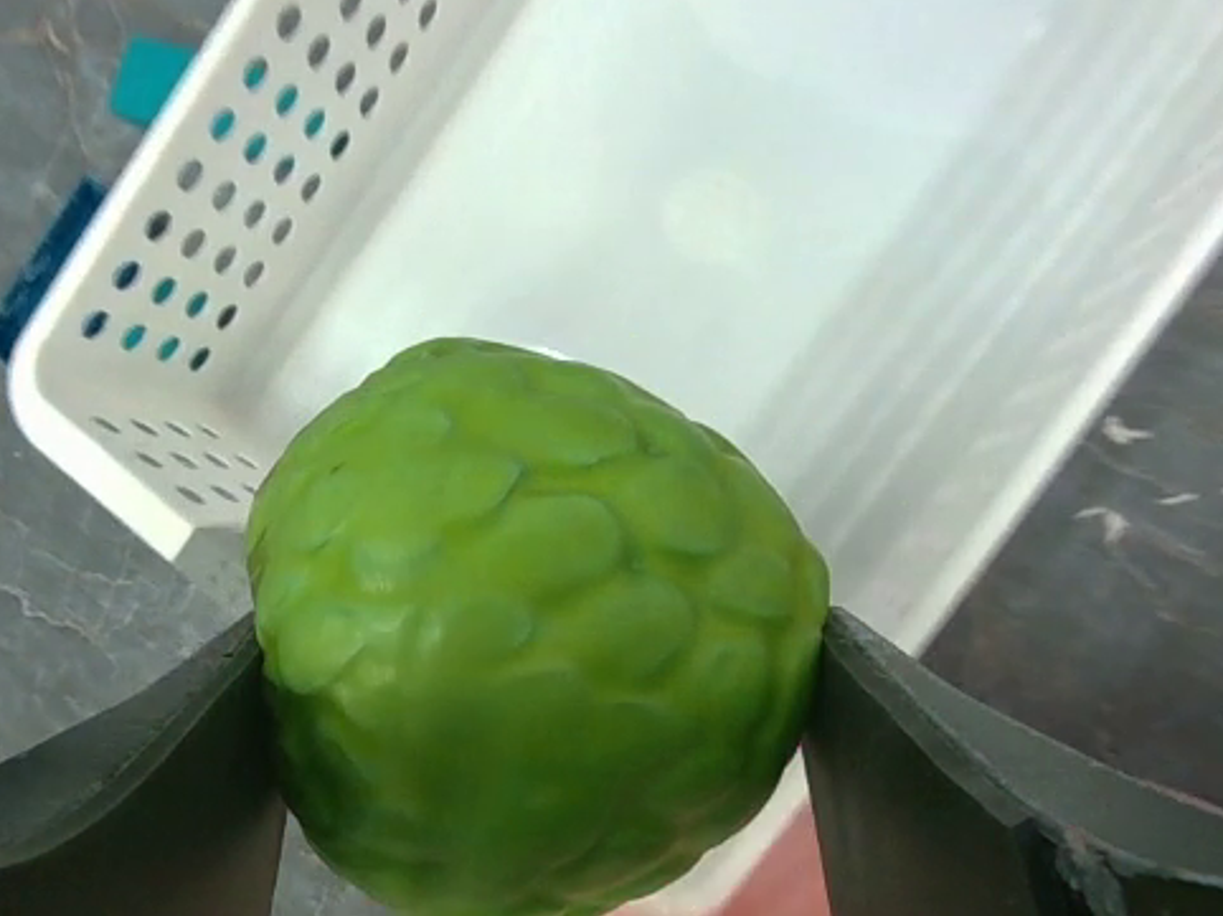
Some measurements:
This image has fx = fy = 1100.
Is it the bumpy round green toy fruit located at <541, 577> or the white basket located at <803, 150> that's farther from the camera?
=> Probably the white basket.
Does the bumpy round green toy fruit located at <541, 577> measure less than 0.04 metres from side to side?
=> No
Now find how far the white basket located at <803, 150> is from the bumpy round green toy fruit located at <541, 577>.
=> Best guess: 9.1 inches.
